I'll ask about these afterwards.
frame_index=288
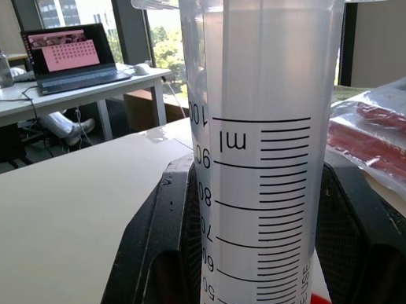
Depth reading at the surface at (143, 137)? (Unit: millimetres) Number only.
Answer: 544
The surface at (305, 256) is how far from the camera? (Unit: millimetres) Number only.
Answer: 79
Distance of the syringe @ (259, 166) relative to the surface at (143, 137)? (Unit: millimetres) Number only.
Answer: 491
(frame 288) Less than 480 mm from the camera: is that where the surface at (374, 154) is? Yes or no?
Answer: Yes.
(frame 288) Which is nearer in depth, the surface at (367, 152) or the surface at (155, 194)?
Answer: surface at (155, 194)
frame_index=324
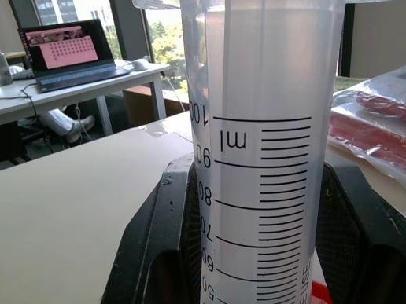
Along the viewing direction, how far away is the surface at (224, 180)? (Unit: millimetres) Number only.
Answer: 71
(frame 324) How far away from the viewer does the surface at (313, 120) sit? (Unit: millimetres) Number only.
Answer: 65
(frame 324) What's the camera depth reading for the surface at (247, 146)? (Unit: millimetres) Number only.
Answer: 66
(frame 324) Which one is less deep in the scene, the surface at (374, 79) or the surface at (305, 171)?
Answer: surface at (305, 171)
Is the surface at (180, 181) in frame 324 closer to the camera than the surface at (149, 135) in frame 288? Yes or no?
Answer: Yes.
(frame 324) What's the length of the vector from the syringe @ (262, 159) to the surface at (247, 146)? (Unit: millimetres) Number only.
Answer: 4
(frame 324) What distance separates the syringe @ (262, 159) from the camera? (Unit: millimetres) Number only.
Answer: 66
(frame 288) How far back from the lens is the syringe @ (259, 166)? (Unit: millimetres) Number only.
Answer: 67
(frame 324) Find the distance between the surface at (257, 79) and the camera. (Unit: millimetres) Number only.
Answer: 62
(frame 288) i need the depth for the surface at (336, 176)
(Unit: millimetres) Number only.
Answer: 71
